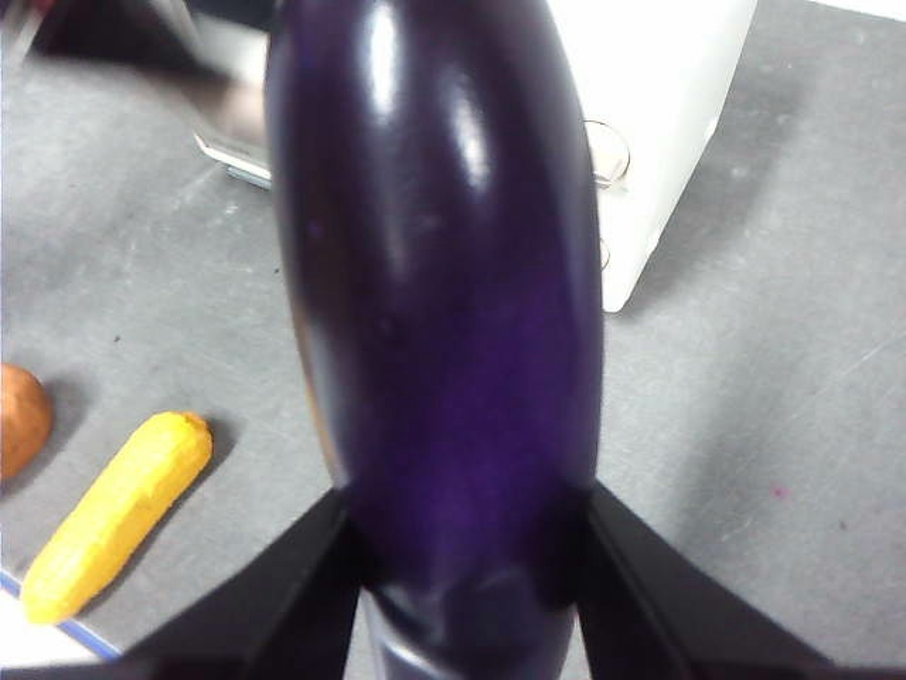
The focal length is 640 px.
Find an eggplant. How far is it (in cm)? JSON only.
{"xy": [440, 313], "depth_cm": 7.4}
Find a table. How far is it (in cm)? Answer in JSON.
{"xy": [765, 427], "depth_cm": 40.2}
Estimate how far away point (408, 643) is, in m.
0.10
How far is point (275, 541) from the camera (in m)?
0.09
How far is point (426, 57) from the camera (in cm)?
6.7
